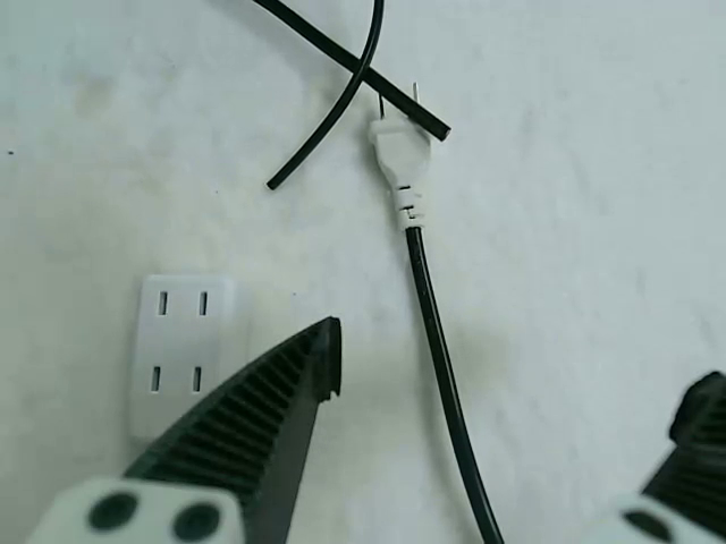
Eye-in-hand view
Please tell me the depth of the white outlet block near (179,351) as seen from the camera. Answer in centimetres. 15 cm or so.
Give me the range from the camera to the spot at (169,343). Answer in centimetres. Roughly 15 cm from the viewpoint.
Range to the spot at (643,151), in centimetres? Around 18 cm.
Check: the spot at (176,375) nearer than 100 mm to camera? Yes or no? no
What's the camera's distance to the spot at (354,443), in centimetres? The camera is 16 cm from the spot at (354,443).
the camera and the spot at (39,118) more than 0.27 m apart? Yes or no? no
